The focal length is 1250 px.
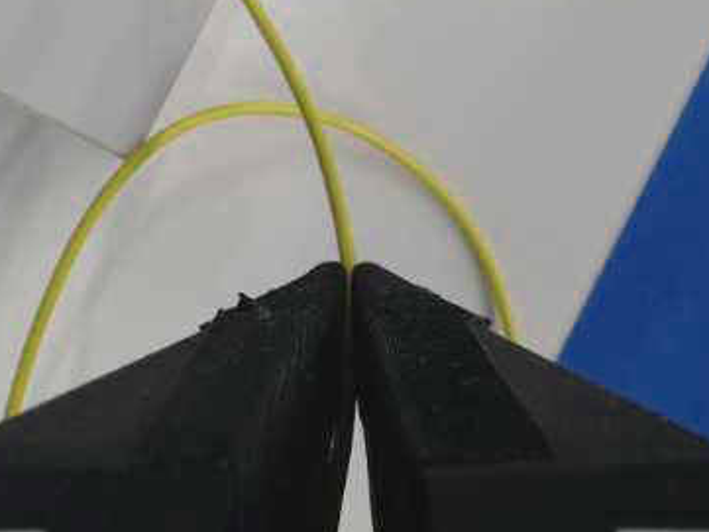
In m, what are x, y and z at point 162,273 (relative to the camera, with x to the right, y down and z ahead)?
(-0.034, 0.001, 0.218)

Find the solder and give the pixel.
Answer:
(266,26)

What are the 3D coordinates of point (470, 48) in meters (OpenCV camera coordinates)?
(0.021, -0.039, 0.225)

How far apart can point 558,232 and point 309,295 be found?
0.331ft

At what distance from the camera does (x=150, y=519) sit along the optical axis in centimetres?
7.1

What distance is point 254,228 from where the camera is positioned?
22.2 centimetres

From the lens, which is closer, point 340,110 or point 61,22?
point 61,22

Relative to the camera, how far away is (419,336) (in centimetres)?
11.9

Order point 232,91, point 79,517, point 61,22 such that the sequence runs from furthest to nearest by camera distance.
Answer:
1. point 232,91
2. point 61,22
3. point 79,517

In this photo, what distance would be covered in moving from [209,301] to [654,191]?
9.0 centimetres

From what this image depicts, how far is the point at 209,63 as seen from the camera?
0.214 meters

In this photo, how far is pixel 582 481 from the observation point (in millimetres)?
74

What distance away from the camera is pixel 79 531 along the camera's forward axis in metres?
0.070

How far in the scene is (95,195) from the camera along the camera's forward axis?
19.9cm

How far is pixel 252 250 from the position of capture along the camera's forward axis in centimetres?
22.2

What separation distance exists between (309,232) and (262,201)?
0.034 ft

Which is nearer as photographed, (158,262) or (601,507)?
(601,507)
